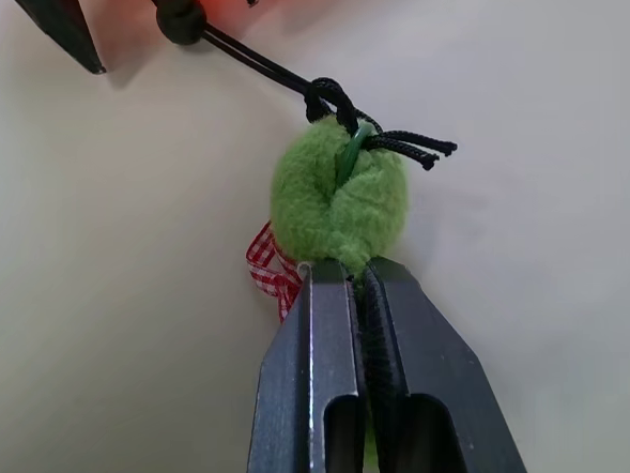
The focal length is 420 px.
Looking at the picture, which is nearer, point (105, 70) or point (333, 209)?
point (333, 209)

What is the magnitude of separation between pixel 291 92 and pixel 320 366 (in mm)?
101

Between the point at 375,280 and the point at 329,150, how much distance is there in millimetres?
34

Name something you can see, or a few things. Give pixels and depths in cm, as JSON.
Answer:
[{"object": "green puff", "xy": [339, 203], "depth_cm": 9.5}]

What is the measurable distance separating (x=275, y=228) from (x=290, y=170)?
0.014 m

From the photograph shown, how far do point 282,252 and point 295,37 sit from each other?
8.6 cm

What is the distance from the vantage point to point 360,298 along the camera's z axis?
0.285 feet

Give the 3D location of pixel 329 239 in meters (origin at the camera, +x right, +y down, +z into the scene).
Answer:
(0.003, 0.001, 0.093)

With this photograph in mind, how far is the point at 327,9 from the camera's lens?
152 mm

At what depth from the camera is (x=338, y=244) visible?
9.2 cm

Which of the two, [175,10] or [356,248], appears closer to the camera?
[356,248]

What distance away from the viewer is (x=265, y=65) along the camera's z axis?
141mm

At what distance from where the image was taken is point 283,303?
103mm

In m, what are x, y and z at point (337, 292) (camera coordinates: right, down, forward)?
(0.004, 0.010, 0.078)

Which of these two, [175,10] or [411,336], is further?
[175,10]

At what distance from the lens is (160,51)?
0.494 ft

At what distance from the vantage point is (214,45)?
148 mm

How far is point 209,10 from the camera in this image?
0.155 m
